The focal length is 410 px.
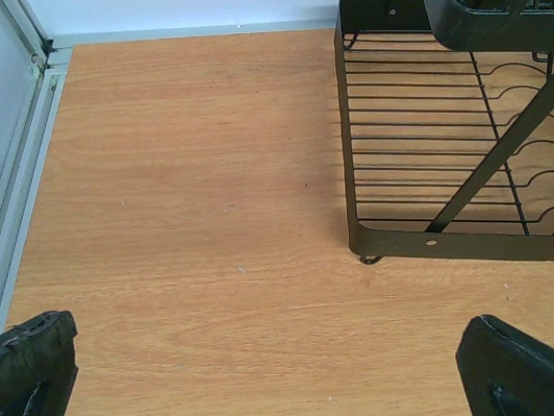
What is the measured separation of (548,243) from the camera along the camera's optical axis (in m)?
0.321

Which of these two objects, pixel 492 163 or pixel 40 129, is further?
pixel 40 129

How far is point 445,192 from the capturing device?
397 mm

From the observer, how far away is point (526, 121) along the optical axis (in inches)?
7.48

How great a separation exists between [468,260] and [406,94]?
0.196 meters

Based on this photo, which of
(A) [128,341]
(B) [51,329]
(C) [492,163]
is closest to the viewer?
(B) [51,329]

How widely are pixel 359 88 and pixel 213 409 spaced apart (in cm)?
35.2

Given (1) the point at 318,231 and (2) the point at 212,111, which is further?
(2) the point at 212,111

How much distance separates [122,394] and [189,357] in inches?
2.24

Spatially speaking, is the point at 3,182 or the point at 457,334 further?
the point at 3,182

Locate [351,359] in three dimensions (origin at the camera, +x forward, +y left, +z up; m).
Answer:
(0.329, -0.059, -0.120)

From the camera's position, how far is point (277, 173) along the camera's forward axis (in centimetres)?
40.9

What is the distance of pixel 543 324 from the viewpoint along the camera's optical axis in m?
0.343

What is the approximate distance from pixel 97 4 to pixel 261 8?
0.205 m

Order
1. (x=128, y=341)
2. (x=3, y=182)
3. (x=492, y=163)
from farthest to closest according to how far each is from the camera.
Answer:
1. (x=3, y=182)
2. (x=128, y=341)
3. (x=492, y=163)

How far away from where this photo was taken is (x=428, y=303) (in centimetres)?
35.0

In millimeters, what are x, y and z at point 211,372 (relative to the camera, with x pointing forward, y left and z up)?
(325, 52, -130)

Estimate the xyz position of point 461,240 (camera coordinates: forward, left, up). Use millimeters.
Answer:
(321, -143, -25)

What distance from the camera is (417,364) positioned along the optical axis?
32.8 centimetres

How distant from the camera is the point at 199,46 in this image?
0.492 meters

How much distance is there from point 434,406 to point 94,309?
284 millimetres

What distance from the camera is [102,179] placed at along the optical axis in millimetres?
406

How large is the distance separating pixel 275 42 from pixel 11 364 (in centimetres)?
48.5
